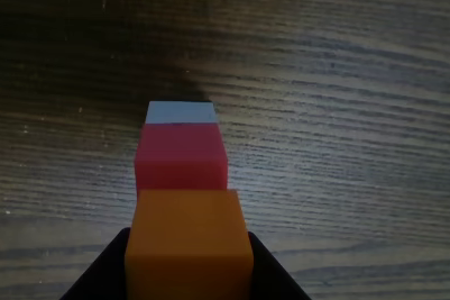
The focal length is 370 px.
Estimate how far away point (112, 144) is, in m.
0.154
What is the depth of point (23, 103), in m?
0.147
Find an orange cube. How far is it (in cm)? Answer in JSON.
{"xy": [189, 255], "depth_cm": 7.6}
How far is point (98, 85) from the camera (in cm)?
14.5
